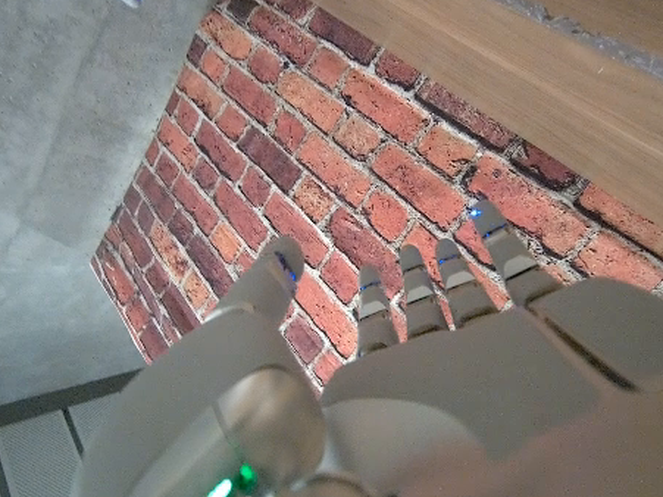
Prompt: Range to the spot at (x=15, y=190)?
Response: The depth is 0.882 m.

Prompt: Which is at less depth: the spot at (x=447, y=12) or the spot at (x=34, y=438)?
Response: The spot at (x=447, y=12) is nearer.

Prompt: I wonder if the spot at (x=624, y=152) is further away from the camera than the spot at (x=24, y=400). Reply YES or NO.
Response: NO

